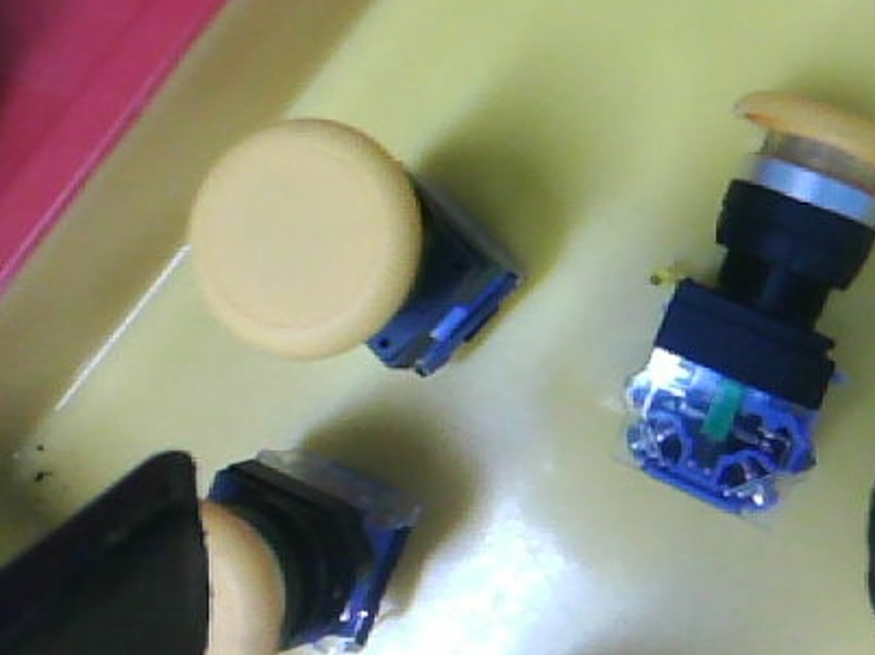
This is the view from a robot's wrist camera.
would the red tray located at column 72, row 20 travel farther from the camera or closer to it on its way to the yellow button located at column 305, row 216?
Closer
As pictured, are the gripper fingers to the left or the right of the yellow button?
Right
Based on the image, should the gripper go right or left to steer clear of the red tray located at column 72, row 20?
Right
To get to the yellow button, does the red tray located at column 72, row 20 need to travel up or down in the frame?
Down
